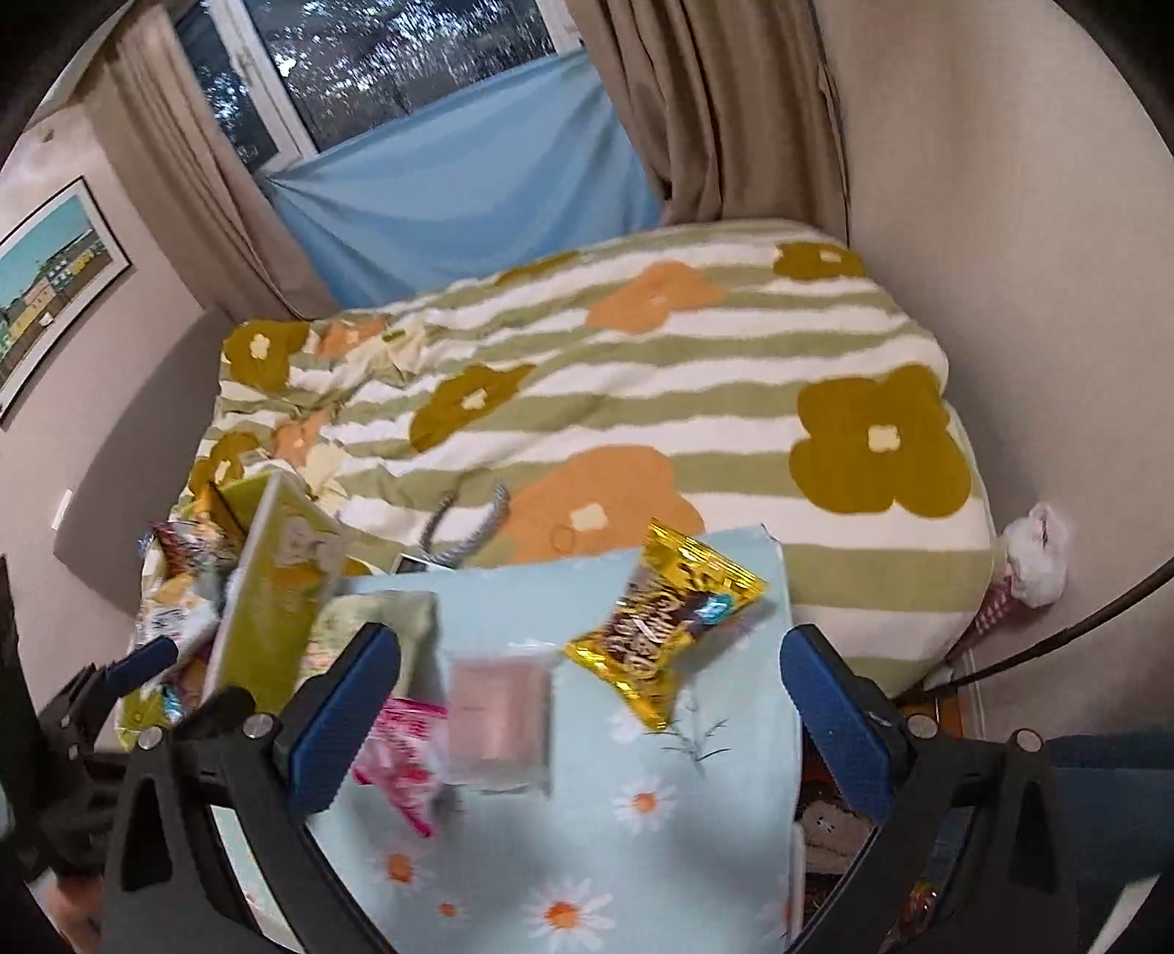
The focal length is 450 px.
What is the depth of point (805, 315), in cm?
69.4
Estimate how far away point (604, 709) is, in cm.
28.1
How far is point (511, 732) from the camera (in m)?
0.257
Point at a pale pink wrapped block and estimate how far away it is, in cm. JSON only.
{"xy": [499, 716], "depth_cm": 26.5}
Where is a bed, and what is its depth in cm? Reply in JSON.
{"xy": [660, 412], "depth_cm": 67.8}
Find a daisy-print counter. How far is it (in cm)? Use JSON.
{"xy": [660, 867], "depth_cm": 20.7}
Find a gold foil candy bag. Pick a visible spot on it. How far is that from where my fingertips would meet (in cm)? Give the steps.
Where the fingertips would meet: at (591, 622), depth ≈ 12.9 cm
Gold foil candy bag: at (664, 624), depth ≈ 26.1 cm
Ahead = object depth − fingertip depth = 26.1 − 12.9 = 13.2 cm
Right of the fingertips ≈ 4.5 cm
Down from the fingertips ≈ 4.0 cm
Distance = √(ahead² + right² + down²) = √(13.2² + 4.5² + 4.0²) = 14.5 cm
